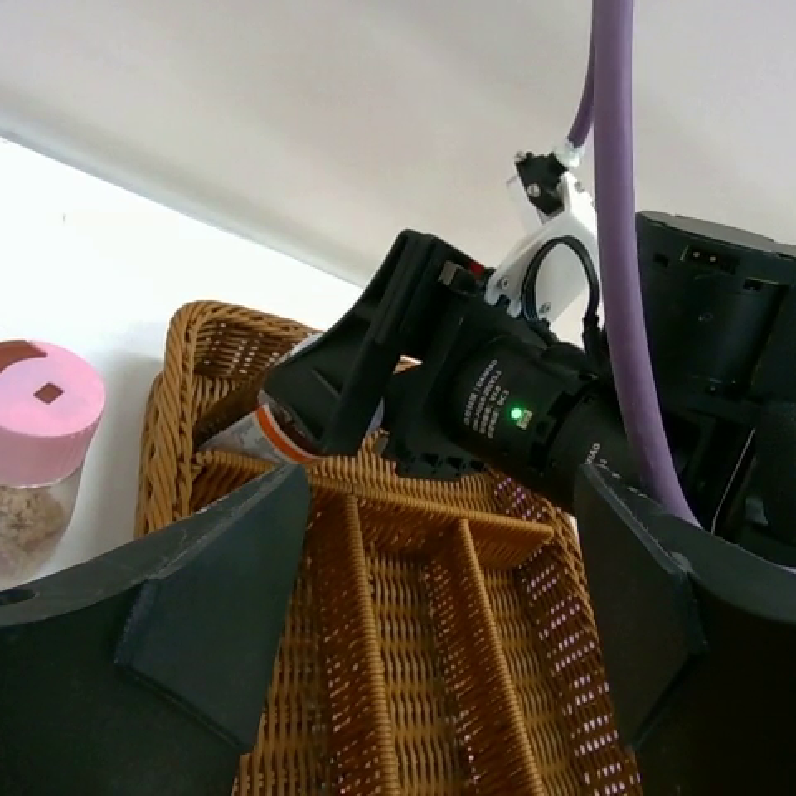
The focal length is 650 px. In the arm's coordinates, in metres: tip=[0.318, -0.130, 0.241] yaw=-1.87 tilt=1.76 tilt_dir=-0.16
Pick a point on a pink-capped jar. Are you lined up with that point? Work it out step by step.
Pink-capped jar: pixel (30, 398)
Where the gripper would land if it went straight down: below the picture
Offset right in the picture ≈ -0.101 m
Offset up in the picture ≈ 0.080 m
Picture right, in the arm's axes = (cos(yaw), sin(yaw)) = (cos(-1.87), sin(-1.87)) = (-0.295, -0.956)
Picture up, in the arm's axes = (-sin(yaw), cos(yaw)) = (0.956, -0.295)
Move = offset right × picture right + offset up × picture up = -0.101 × (-0.295, -0.956) + 0.080 × (0.956, -0.295) = (0.106, 0.073) m
Goal = tip + move = (0.318, -0.130) + (0.106, 0.073) = (0.424, -0.057) m
Length of the move = √(0.106² + 0.073²) = 0.129 m
Lined up (within 0.02 m)? 0.129 ≥ 0.02, so no
